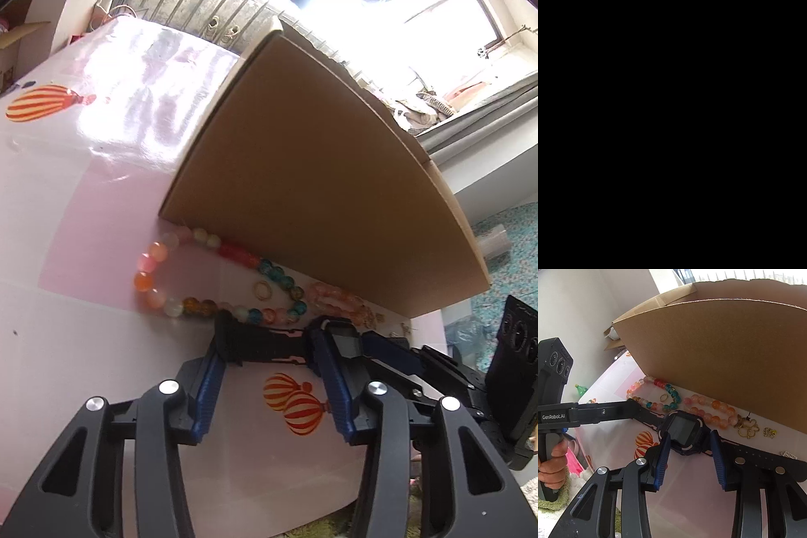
viewer distance to the watch at x=684, y=432 - 11.7 cm
viewer distance to the surface at x=723, y=337 - 7.4 cm
depth at the cardboard box at x=743, y=364 - 8.2 cm
the gold flower charm at x=749, y=429 depth value - 11.8 cm
the surface at x=768, y=381 z-depth - 7.8 cm
